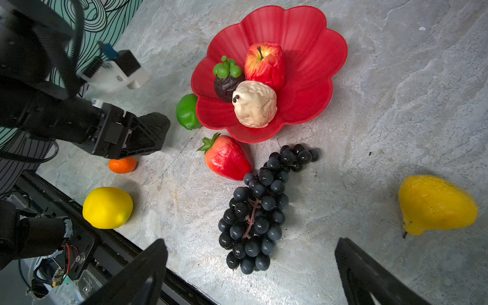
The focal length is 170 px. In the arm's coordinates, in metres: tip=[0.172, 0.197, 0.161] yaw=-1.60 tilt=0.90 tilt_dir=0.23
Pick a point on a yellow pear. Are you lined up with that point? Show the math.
Yellow pear: pixel (435, 204)
Spot straight below the gripper: (280, 236)
Gap right in the image ≈ 0.146 m
Gap up in the image ≈ 0.026 m
Image right, in the arm's axes = (cos(yaw), sin(yaw)) = (cos(-1.60), sin(-1.60)) = (-0.029, -1.000)
Image up, in the arm's axes = (-sin(yaw), cos(yaw)) = (1.000, -0.029)
Move = gap right * image right + gap up * image up = 0.146 * (-0.029, -1.000) + 0.026 * (1.000, -0.029) = (0.022, -0.147) m
New position = tip + move = (0.172, 0.197) + (0.022, -0.147) = (0.194, 0.050) m
Length of the move = sqrt(0.022^2 + (-0.147)^2) = 0.149 m
Lined up (within 0.02 m)? 0.149 >= 0.02, so no
